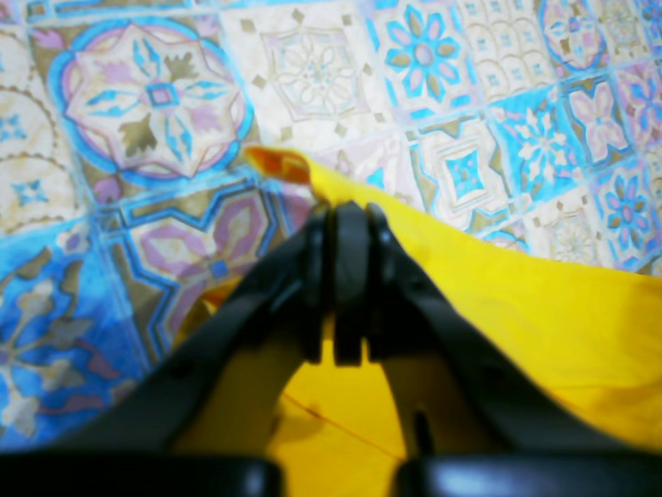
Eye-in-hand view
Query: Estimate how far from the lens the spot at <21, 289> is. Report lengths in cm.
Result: roughly 16.1 cm
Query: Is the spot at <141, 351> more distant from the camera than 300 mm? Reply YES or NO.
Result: NO
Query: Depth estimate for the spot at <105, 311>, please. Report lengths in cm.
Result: roughly 17.1 cm
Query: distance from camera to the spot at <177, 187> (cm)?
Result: roughly 19.0 cm
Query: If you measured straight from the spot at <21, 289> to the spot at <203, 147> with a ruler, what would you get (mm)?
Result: roughly 101 mm
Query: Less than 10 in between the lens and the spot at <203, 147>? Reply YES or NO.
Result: YES
